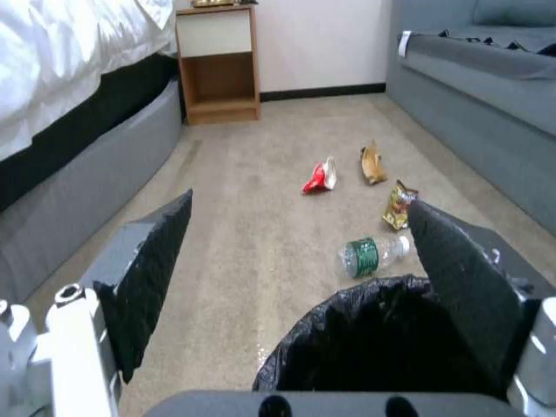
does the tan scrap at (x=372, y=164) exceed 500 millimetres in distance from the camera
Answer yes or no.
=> yes
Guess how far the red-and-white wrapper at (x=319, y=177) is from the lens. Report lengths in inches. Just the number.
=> 36.9
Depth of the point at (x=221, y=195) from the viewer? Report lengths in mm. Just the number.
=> 978
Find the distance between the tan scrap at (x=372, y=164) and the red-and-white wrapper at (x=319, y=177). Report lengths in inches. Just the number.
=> 8.6
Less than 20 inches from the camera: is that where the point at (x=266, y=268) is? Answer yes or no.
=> no
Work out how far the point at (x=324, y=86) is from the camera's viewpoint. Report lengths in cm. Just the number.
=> 183.6
